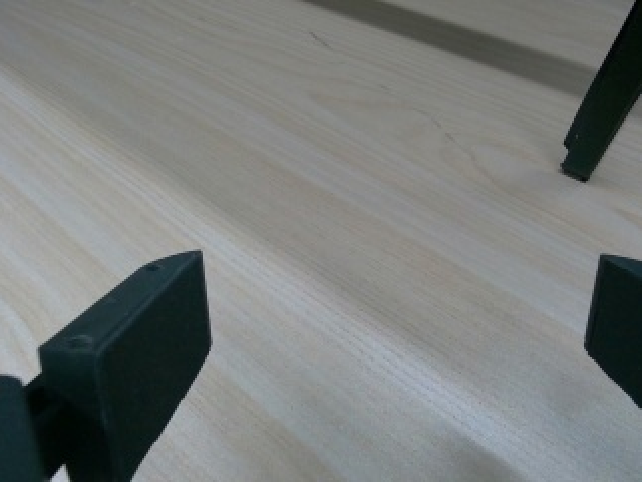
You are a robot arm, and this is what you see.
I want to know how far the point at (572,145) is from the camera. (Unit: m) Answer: about 0.105 m
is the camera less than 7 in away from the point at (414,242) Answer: yep
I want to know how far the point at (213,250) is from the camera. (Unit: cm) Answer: about 9.7 cm
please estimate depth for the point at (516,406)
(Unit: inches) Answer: about 2.8 in
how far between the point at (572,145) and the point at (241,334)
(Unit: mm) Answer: about 91 mm
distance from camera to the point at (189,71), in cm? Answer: about 15.2 cm
